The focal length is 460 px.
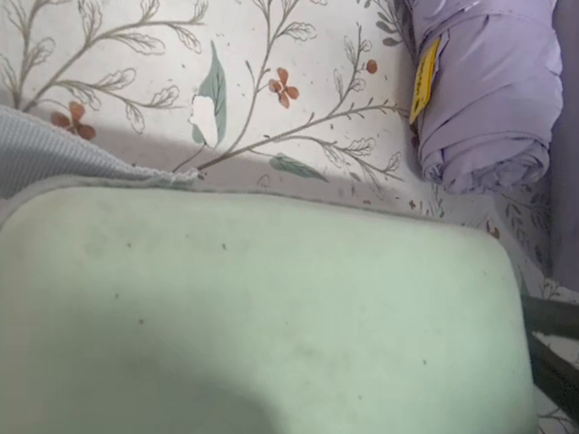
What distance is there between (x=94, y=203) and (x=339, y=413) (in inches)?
2.90

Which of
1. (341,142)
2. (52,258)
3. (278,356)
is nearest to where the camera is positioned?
(52,258)

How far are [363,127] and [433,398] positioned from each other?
0.098 meters

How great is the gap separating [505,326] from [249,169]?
0.094m

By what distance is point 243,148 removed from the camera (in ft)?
0.503

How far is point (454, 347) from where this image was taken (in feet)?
0.501

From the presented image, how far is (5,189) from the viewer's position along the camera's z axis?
97 millimetres

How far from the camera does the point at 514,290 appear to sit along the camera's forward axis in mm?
181

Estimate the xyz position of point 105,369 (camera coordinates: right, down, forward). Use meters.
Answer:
(-0.033, 0.026, 0.079)

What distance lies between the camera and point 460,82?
0.207m

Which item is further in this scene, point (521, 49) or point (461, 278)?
point (521, 49)

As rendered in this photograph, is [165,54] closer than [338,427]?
No

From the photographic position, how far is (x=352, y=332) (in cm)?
12.4

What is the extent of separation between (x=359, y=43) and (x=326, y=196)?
0.218 ft

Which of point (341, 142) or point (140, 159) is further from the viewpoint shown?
point (341, 142)

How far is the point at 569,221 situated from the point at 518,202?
23mm

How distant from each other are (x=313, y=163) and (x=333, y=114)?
2.3 centimetres

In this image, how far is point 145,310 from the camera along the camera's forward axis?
86mm

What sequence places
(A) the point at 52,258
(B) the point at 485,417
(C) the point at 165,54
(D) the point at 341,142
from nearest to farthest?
(A) the point at 52,258 < (C) the point at 165,54 < (B) the point at 485,417 < (D) the point at 341,142

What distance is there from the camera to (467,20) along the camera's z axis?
20.7cm

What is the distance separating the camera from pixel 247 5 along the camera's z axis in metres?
0.164

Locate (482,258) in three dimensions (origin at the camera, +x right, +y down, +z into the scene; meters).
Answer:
(0.058, 0.012, 0.174)

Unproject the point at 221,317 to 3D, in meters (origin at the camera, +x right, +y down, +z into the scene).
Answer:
(-0.015, 0.020, 0.098)
